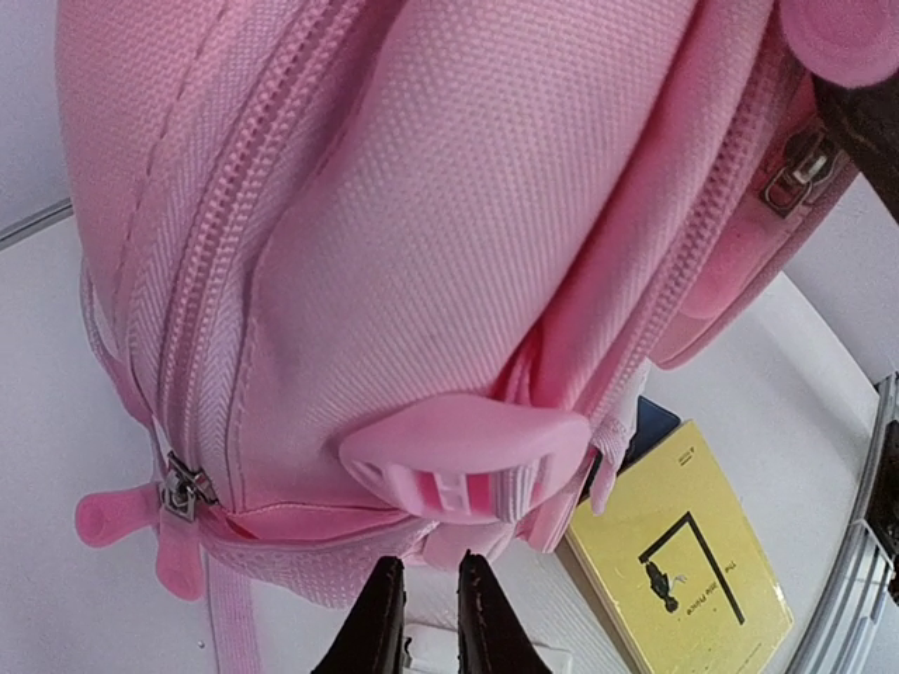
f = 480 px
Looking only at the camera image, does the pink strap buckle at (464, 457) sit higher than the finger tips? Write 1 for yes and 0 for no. 1
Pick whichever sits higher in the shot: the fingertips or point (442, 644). the fingertips
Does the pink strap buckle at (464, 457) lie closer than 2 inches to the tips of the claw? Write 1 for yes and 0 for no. 1
